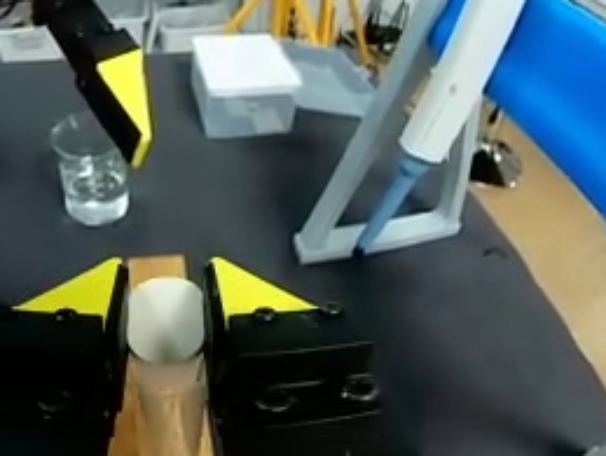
### Give me the depth of the white box at (246, 85). (in mm)
499

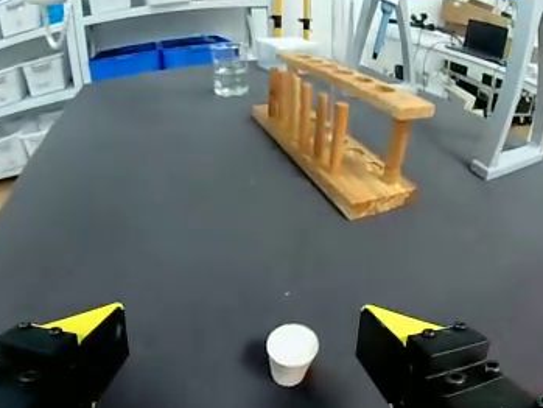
### Give me the depth of the small white stopper at (293, 352). (in mm)
125

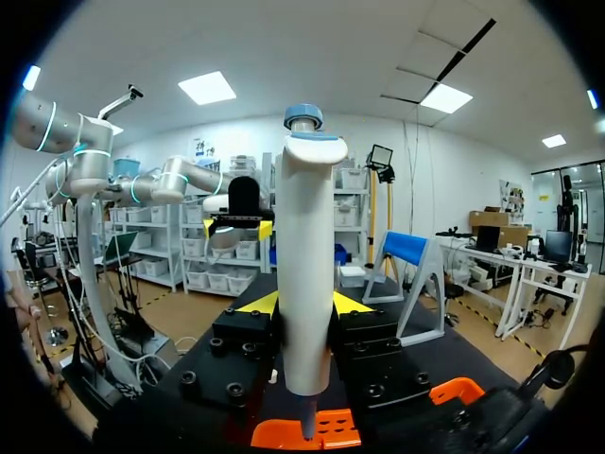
### Give me the depth of the spot at pixel (404, 145). (in mm)
2668

